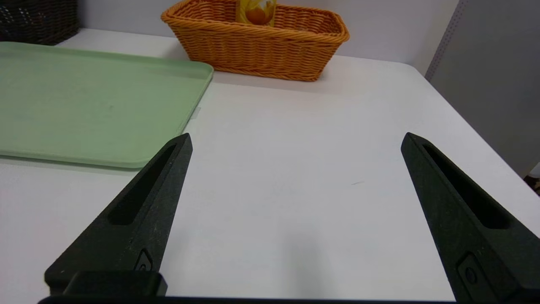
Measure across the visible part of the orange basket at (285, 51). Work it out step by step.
True size ≈ 25.3 cm
Edge pixels: (172, 30), (337, 47)
Size in the image = √((337 − 172)² + (47 − 30)²) = 166 px
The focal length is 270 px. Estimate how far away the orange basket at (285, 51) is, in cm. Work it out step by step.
Depth = focal length × true size / size in the image = 270 × 25.3 / 166 = 41.2 cm
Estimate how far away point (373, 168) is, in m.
0.31
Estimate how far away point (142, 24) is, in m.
0.59
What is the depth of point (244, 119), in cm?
36.1
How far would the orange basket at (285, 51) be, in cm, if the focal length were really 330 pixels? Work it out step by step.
Depth = focal length × true size / size in the image = 330 × 25.3 / 166 = 50.3 cm
